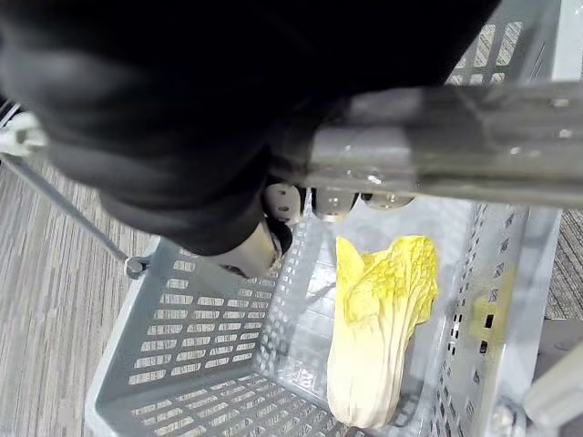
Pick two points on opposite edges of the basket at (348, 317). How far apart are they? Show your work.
Real size ≈ 26.4 cm
Endpoints: (119, 317), (542, 317)
Size in pixels = 542 - 119 = 423 px
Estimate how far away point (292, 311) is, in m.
0.368
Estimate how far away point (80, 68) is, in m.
0.041
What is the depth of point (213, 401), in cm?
26.9
